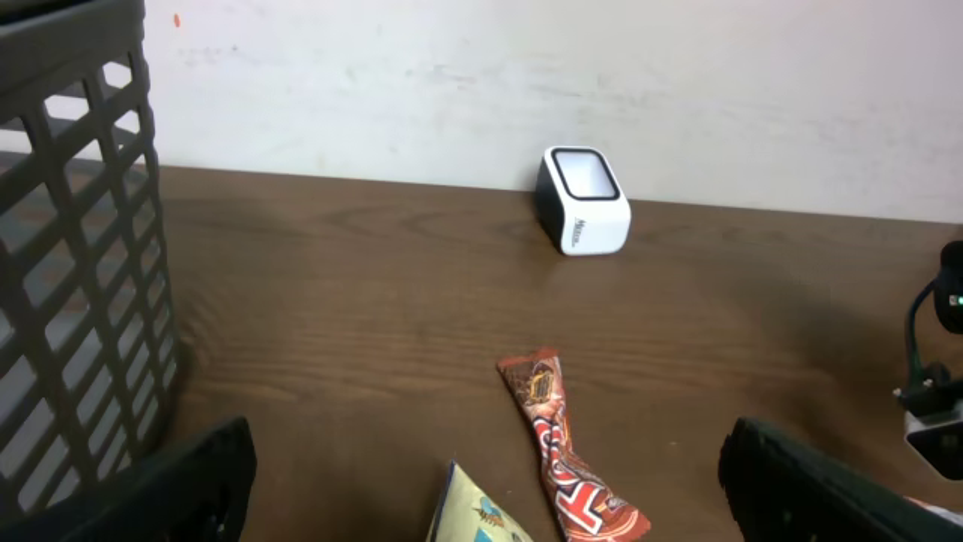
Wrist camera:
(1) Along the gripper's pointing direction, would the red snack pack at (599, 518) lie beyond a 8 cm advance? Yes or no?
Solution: yes
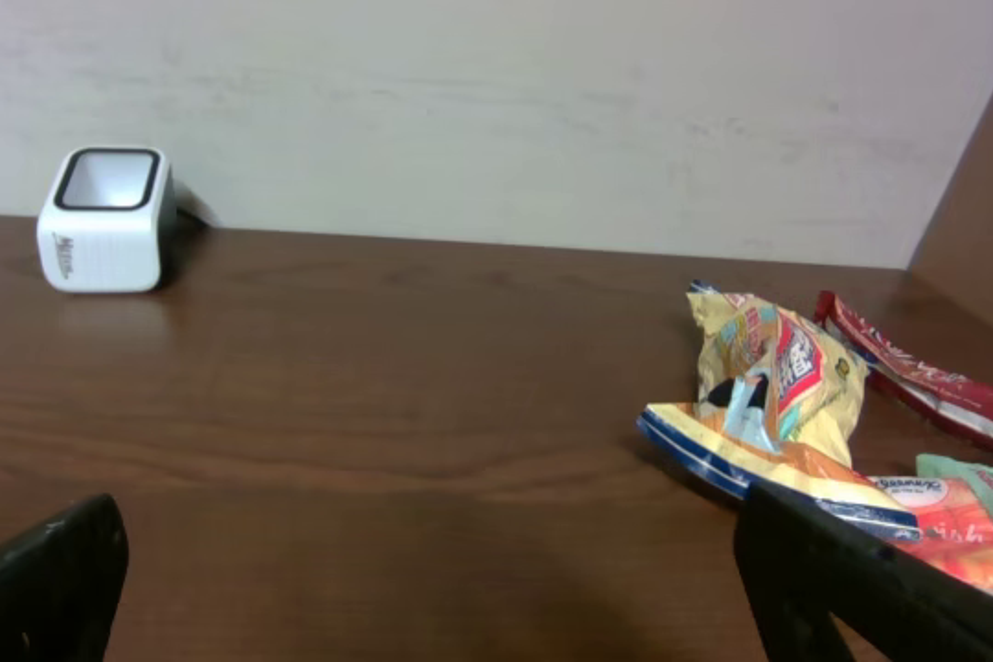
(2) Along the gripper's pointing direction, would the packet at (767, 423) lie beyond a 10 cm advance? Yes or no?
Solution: yes
